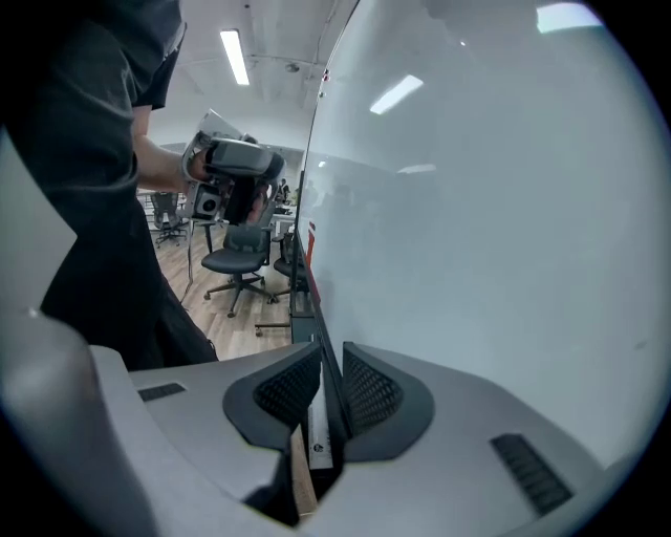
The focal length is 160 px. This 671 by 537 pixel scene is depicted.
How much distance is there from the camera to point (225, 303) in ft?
4.009

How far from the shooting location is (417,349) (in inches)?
3.11

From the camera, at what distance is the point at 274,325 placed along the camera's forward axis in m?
1.080

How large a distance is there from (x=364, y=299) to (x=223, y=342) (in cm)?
122.3

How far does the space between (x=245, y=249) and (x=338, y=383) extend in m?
1.426

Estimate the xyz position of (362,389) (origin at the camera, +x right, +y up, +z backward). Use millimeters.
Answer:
(15, -73, -79)

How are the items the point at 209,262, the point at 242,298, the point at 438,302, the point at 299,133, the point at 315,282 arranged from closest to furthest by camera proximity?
1. the point at 438,302
2. the point at 315,282
3. the point at 209,262
4. the point at 242,298
5. the point at 299,133

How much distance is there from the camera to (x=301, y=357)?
0.082 metres

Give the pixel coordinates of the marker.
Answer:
(320, 435)

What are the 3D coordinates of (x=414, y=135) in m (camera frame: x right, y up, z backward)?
(0.054, 0.089, -0.084)

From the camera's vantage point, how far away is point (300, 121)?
8.089 feet

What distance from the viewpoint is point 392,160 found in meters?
0.110

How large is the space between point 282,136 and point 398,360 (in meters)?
3.822

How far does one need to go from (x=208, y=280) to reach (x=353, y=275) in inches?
74.55

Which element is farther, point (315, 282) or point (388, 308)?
point (315, 282)

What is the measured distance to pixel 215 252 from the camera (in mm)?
1172

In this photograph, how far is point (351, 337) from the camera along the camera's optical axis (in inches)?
6.04

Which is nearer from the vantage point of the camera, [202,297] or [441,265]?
[441,265]
